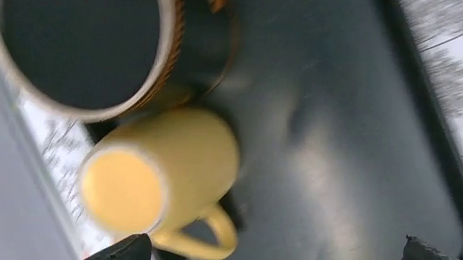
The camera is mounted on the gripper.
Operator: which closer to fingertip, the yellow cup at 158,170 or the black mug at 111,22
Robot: yellow cup
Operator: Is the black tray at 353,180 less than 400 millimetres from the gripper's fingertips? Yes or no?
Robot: yes
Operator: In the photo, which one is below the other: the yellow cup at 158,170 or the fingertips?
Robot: the fingertips
